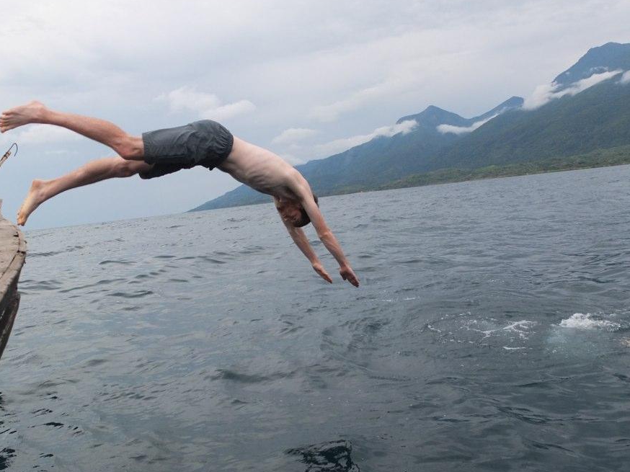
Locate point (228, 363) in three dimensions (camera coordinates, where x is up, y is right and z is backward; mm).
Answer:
(-2340, -1584, -9036)

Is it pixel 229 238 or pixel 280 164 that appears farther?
pixel 229 238

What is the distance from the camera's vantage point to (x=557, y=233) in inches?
924

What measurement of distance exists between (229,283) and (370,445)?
11.4m

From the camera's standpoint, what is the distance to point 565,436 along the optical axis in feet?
19.5

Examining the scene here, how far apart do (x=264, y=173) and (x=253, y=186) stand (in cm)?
41

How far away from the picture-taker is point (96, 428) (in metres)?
6.88

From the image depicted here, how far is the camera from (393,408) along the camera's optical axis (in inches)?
275

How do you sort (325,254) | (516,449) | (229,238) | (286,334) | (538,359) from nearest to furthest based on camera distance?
(516,449) → (538,359) → (286,334) → (325,254) → (229,238)

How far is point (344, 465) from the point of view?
224 inches

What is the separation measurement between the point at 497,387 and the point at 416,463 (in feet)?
7.83

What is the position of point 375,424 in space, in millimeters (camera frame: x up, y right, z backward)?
(-2486, 792, -6584)

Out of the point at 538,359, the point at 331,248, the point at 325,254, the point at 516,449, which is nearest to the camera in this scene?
the point at 516,449

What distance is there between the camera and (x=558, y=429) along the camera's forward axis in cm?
612

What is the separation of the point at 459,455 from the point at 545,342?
13.6 ft

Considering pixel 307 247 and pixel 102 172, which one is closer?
pixel 102 172

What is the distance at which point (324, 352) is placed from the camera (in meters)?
9.21

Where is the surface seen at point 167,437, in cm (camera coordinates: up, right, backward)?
(-267, -196, -650)

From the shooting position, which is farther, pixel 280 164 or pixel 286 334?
pixel 286 334

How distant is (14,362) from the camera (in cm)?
982

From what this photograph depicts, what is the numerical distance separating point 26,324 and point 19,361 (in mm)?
3613

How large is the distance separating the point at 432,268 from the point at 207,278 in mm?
8079

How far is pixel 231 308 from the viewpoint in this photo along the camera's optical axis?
43.2 ft
